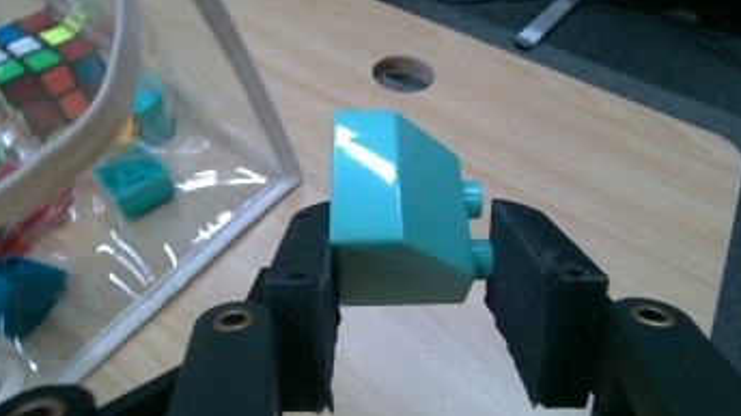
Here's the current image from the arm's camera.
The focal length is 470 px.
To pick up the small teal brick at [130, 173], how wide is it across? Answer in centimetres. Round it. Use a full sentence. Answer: Measured across, the small teal brick at [130, 173] comes to 3 centimeters.
